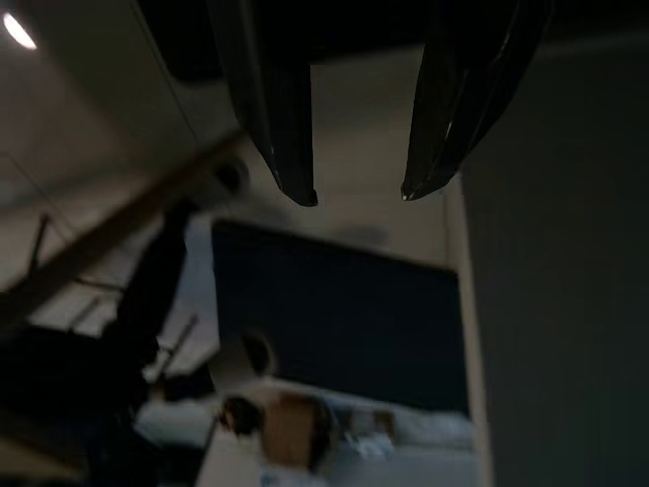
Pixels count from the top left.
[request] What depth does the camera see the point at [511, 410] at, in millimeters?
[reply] Close to 263 mm.
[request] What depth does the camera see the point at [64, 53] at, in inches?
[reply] About 33.4 in from the camera.
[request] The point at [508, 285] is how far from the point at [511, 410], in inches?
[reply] approx 4.2 in
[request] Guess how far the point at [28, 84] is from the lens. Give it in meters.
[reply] About 0.907 m from the camera.
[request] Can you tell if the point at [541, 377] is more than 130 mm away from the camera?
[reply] Yes
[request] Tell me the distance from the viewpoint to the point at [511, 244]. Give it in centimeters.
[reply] Its depth is about 36.4 cm.
